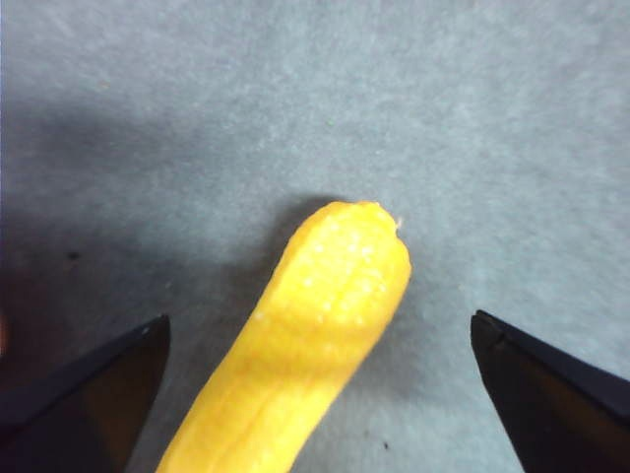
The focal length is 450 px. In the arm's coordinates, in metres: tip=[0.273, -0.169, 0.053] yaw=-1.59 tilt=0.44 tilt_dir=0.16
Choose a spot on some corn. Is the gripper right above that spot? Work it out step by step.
Corn: pixel (306, 356)
Where the gripper would land: (322, 326)
Offset right in the image ≈ -0.005 m
Offset up in the image ≈ -0.009 m
Image right, in the arm's axes = (cos(yaw), sin(yaw)) = (cos(-1.59), sin(-1.59)) = (-0.019, -1.000)
Image up, in the arm's axes = (-sin(yaw), cos(yaw)) = (1.000, -0.019)
Move = offset right · image right + offset up · image up = -0.005 · (-0.019, -1.000) + (-0.009) · (1.000, -0.019) = (-0.009, 0.005) m
Target = tip + move = (0.273, -0.169) + (-0.009, 0.005) = (0.264, -0.164) m
Length of the move = √((-0.009)² + 0.005²) = 0.010 m
Lined up (within 0.02 m)? 0.010 < 0.02, so yes
